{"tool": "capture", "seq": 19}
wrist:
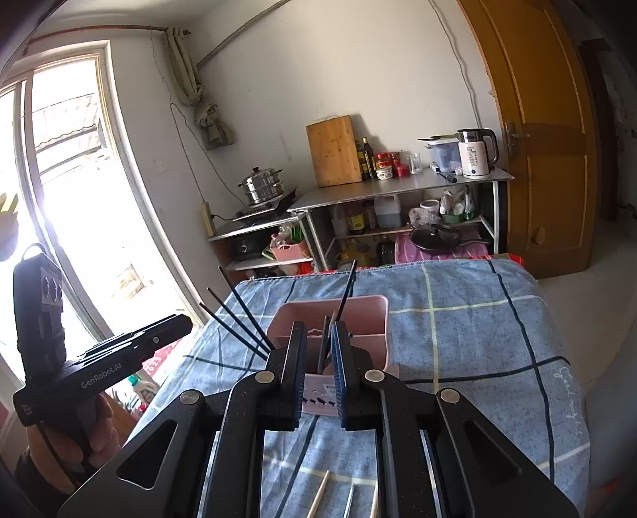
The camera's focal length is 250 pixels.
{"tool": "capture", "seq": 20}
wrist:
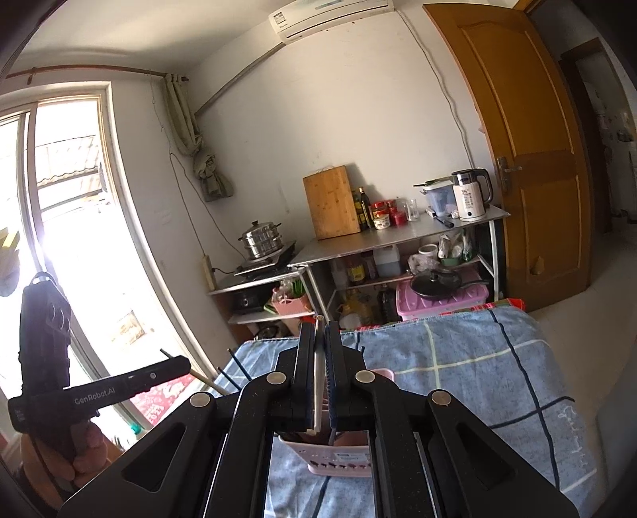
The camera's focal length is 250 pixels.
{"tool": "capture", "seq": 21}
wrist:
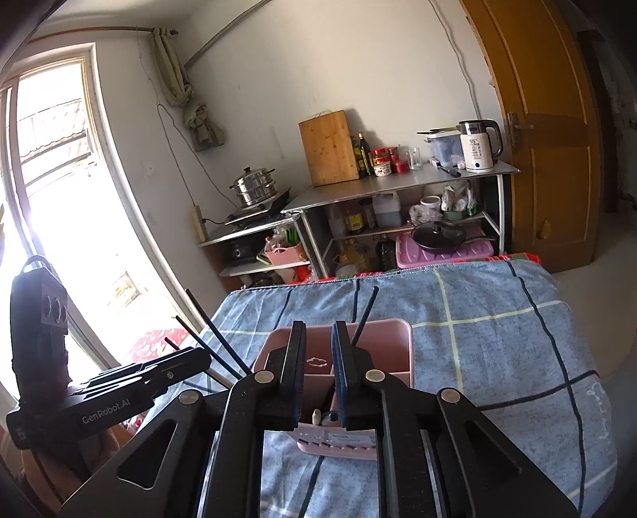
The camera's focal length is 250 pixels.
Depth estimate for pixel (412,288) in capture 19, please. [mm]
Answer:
483mm
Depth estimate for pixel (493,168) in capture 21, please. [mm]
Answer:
833mm
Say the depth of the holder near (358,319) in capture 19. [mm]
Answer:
310mm
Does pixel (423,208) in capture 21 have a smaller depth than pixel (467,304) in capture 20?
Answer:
no
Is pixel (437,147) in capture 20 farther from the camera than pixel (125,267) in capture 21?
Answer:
no
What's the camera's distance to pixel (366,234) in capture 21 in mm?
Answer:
1505mm
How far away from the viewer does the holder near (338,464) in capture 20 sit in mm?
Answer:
253mm
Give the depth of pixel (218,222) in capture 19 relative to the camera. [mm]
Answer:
1621mm
